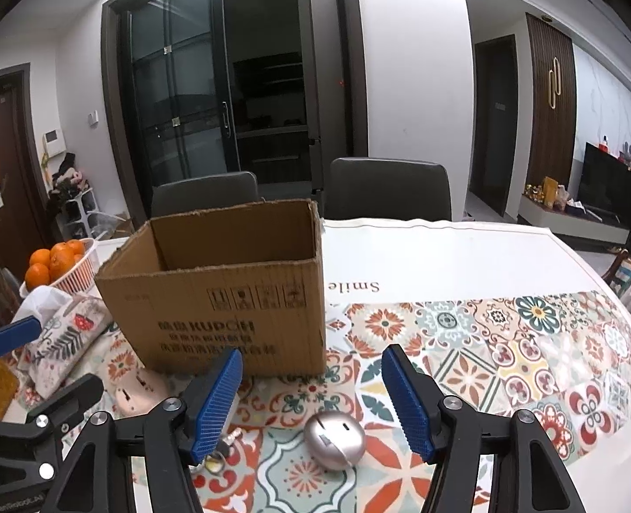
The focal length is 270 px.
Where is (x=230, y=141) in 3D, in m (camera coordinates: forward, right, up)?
(1.364, -0.468, 0.653)

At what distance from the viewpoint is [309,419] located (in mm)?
209

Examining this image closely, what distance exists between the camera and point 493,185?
259.4 centimetres

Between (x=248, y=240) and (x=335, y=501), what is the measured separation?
0.31m

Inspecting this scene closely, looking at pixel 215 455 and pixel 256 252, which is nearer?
pixel 215 455

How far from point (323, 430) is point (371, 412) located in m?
0.06

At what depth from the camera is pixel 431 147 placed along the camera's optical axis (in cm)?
124.6

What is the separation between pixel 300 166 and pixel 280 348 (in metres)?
3.15

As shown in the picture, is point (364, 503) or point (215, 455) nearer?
point (364, 503)

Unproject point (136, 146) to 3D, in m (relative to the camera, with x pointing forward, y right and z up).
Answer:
(1.371, -1.150, 0.743)

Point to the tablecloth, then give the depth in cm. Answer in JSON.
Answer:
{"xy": [526, 360], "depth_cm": 25.0}

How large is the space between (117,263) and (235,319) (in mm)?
161

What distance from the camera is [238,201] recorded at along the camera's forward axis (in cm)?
68.8

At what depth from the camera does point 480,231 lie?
0.56 m

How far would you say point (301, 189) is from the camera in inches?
119.02

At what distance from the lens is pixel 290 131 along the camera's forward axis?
290.9 cm

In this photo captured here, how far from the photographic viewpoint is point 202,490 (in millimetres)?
159

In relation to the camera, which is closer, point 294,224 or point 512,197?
point 294,224

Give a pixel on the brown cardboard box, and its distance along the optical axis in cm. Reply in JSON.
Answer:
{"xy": [219, 316], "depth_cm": 21.8}
